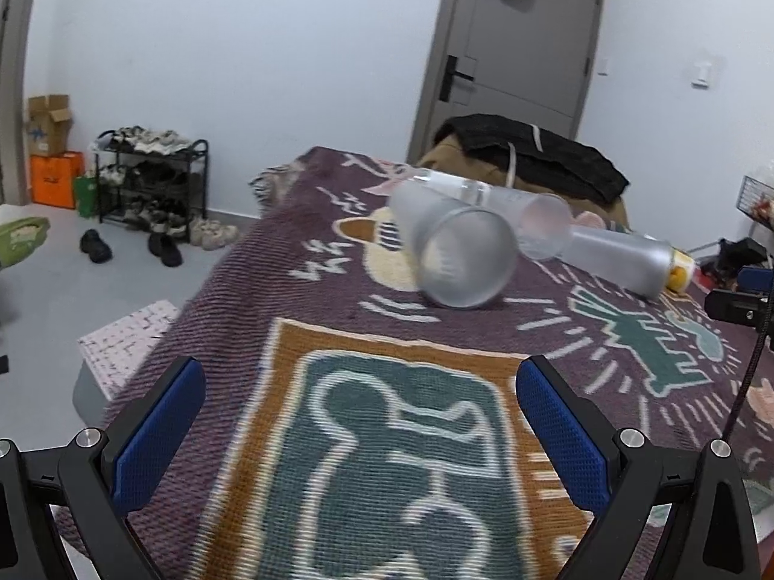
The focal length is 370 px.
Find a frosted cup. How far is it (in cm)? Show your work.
Position in the image: (461, 247)
Opposite edges: (427, 295), (464, 203)
Apparent size = sqrt((464 - 427)^2 + (295 - 203)^2) = 99 px
Physical size ≈ 7.7 cm
Distance = focal length * physical size / apparent size = 370 * 7.7 / 99 = 28.8 cm
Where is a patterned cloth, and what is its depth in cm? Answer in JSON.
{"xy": [360, 454], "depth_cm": 15.8}
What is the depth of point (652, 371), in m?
0.248
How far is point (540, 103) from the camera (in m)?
1.669
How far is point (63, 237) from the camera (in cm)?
154.3
